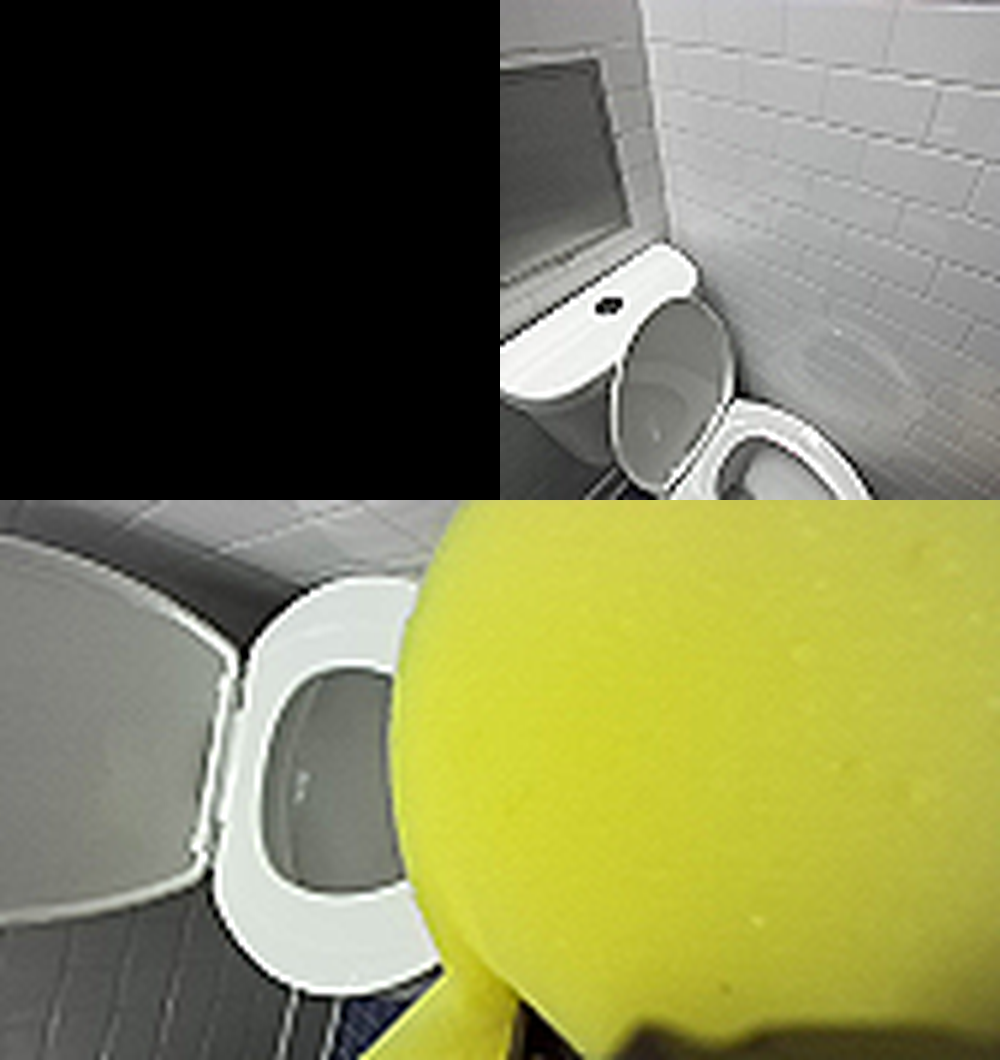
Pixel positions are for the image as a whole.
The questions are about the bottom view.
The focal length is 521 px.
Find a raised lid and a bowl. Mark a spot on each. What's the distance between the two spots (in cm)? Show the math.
Raised lid: at (104, 747), depth ~ 54.8 cm
Bowl: at (335, 783), depth ~ 57.9 cm
Difference in the image plane ~ 24.1 cm
Depth difference = 57.9 - 54.8 = 3.1 cm
Distance = sqrt(difference in the image plane**2 + depth difference**2) = sqrt(24.1**2 + 3.1**2) = 24.3 cm
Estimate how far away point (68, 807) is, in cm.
52.9
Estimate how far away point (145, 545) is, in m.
0.63
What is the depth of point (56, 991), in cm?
75.0
